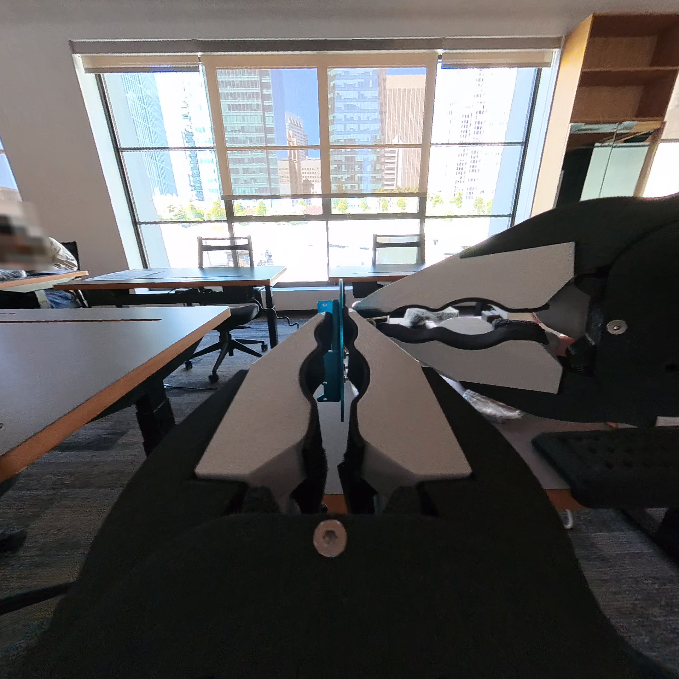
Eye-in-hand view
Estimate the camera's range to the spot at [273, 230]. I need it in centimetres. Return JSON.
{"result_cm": 369.9}
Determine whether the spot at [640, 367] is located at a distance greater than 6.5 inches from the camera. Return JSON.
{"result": false}
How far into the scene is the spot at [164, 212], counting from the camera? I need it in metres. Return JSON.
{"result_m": 3.600}
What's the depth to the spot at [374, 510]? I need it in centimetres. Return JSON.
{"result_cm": 26.3}
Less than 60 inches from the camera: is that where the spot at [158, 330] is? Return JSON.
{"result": true}
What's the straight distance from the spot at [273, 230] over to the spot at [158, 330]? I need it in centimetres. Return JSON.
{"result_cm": 327.9}
